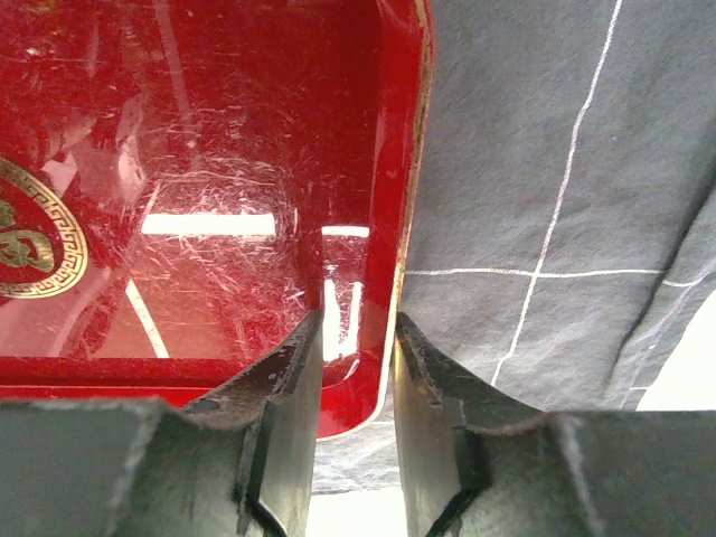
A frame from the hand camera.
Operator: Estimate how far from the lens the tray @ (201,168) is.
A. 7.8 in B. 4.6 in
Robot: B.
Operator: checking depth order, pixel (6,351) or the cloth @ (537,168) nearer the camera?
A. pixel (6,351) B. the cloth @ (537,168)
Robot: B.
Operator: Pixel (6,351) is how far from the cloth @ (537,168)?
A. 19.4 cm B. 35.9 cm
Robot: A.
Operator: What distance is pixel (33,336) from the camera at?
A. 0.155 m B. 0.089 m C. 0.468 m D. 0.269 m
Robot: A.
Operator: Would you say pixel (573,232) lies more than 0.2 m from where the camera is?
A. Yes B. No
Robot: B.
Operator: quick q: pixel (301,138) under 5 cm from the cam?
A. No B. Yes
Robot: A.
